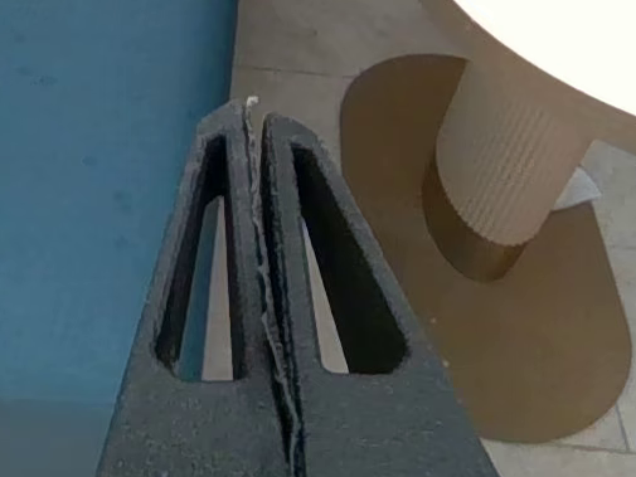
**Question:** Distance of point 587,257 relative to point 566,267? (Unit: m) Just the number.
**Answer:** 0.044

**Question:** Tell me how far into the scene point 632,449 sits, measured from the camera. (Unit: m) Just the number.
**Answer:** 1.136

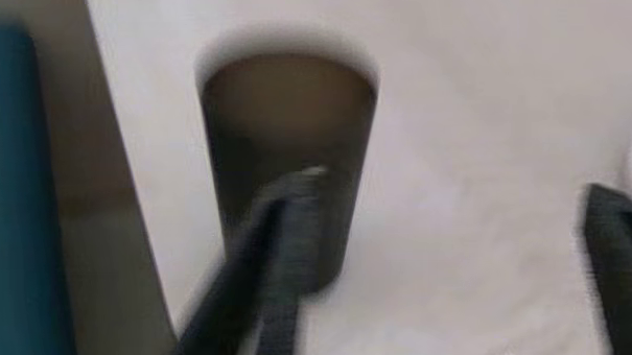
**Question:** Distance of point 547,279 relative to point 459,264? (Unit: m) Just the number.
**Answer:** 0.052

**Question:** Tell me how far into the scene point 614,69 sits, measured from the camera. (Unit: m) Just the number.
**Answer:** 0.581

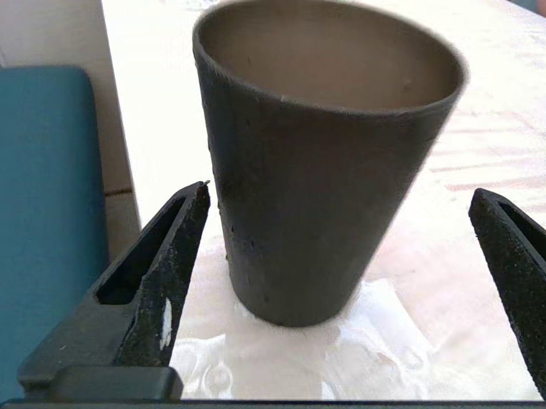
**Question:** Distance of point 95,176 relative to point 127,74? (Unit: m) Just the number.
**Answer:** 0.407

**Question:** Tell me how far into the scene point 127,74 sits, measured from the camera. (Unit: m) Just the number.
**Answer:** 0.324

